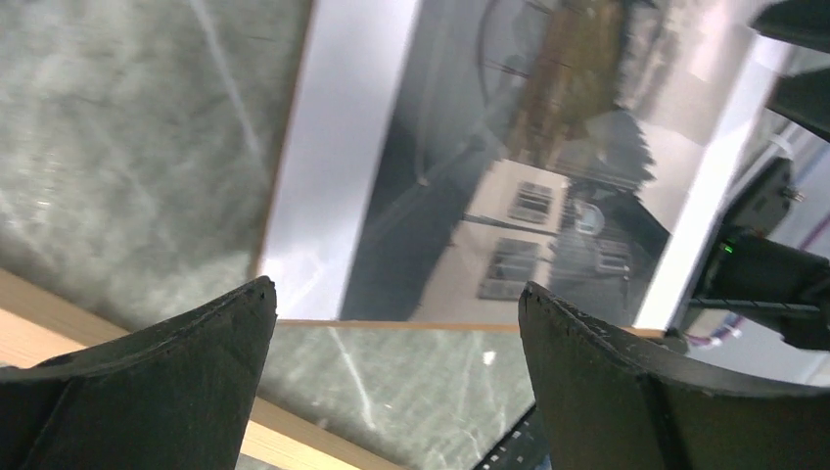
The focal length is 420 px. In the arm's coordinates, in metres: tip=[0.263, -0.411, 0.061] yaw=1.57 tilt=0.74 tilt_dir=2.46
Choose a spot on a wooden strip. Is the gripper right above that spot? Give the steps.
Wooden strip: at (50, 328)
Spot straight below the gripper: (352, 250)
Error right in the image: about -0.103 m
Error up in the image: about -0.002 m
Image right, in the arm's axes = (cos(yaw), sin(yaw)) = (cos(1.57), sin(1.57)) = (0.001, 1.000)
Image up, in the arm's axes = (-sin(yaw), cos(yaw)) = (-1.000, 0.001)
Move = error right * image right + error up * image up = -0.103 * (0.001, 1.000) + (-0.002) * (-1.000, 0.001) = (0.002, -0.103) m
Goal = tip + move = (0.263, -0.411) + (0.002, -0.103) = (0.265, -0.514) m
Length of the move = sqrt(0.002^2 + (-0.103)^2) = 0.103 m
Lined up (within 0.02 m)? 0.103 >= 0.02, so no
